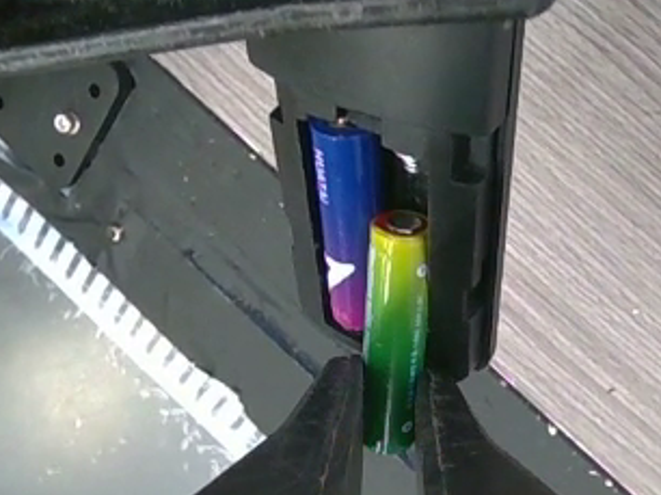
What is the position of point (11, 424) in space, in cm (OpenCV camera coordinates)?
(-17.2, 9.6, 47.0)

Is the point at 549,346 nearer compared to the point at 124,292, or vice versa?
the point at 549,346

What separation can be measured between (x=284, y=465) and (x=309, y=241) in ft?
0.165

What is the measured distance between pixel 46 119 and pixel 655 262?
0.884ft

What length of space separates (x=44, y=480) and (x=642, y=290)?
0.338m

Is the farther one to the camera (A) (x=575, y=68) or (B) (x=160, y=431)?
(B) (x=160, y=431)

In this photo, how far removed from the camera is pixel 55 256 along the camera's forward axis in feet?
1.391

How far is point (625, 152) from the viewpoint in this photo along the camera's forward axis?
29.1cm

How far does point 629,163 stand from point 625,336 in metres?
0.065

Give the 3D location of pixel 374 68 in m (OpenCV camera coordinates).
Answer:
(0.006, -0.023, 0.109)

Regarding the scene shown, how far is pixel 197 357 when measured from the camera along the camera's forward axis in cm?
40.0

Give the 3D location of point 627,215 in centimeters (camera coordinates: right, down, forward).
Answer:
(10.7, -1.2, 29.7)

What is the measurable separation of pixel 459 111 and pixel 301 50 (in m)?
0.023

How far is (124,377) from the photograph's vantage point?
424 mm

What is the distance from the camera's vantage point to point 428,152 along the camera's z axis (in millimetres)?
114

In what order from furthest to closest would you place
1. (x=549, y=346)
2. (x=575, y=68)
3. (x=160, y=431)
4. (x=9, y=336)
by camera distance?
(x=9, y=336)
(x=160, y=431)
(x=549, y=346)
(x=575, y=68)

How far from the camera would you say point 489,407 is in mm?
341

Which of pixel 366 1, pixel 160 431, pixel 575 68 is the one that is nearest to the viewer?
pixel 366 1

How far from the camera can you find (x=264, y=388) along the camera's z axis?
387mm

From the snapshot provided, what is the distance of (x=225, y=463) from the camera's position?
0.410 m

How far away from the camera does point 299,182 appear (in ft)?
0.431

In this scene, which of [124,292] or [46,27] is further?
[124,292]

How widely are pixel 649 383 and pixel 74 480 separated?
307 mm
